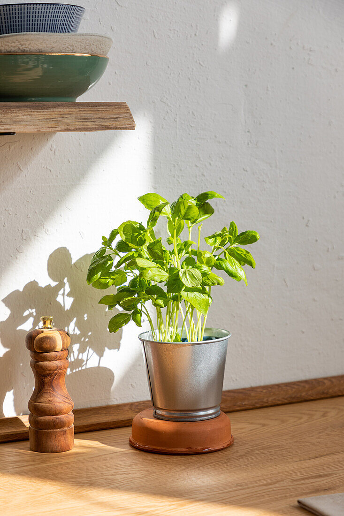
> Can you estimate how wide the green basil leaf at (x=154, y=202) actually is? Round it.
1 inch
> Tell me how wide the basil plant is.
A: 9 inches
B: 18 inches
A
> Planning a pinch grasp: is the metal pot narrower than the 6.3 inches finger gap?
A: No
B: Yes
B
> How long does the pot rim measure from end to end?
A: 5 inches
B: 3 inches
A
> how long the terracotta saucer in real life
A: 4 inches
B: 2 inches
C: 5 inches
C
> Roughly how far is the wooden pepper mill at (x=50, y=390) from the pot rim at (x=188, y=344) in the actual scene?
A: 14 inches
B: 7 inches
B
